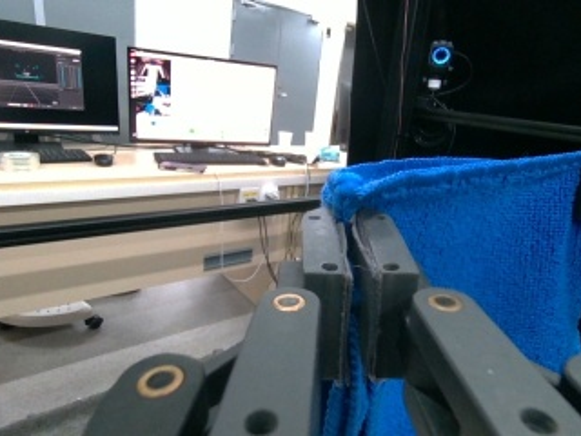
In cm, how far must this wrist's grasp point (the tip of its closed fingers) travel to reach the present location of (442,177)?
4.2

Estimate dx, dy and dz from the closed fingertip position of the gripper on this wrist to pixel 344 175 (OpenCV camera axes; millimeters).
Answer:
(3, -21, 9)

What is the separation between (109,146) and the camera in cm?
159.9

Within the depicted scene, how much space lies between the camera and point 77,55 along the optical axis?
1.413m

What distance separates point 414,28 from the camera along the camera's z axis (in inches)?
50.78

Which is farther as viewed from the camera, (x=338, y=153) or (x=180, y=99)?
(x=338, y=153)

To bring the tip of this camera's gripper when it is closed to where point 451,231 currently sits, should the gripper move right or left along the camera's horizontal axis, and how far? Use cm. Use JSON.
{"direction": "right", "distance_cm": 4.2}

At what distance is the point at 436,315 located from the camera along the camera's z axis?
0.216 feet

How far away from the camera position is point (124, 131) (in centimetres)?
161.0

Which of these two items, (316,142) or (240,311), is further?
(316,142)

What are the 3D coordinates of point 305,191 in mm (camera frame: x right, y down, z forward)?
(66, -111, 1662)

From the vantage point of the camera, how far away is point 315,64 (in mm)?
4406

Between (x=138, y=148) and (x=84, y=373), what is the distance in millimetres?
891

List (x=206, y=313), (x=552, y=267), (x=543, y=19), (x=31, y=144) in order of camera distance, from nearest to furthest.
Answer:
(x=552, y=267), (x=543, y=19), (x=31, y=144), (x=206, y=313)

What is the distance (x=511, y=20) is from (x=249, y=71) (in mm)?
1003

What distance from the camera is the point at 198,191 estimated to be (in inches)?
54.12

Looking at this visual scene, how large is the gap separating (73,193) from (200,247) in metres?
0.488

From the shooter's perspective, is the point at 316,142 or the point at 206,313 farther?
the point at 316,142

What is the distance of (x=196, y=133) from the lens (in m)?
1.687

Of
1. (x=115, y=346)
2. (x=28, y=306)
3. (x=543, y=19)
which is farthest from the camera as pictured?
(x=115, y=346)

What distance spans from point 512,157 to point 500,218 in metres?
1.234

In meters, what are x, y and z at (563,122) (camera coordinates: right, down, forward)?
(0.768, -0.268, 1.075)

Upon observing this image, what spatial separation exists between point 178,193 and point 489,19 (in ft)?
3.777

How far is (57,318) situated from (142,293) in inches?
16.94

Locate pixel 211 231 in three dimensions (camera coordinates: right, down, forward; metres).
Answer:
(-0.297, 0.051, 1.502)

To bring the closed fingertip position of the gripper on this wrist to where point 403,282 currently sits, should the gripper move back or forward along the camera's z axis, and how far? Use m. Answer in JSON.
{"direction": "back", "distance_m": 0.037}

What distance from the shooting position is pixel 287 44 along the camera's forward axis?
162.99 inches
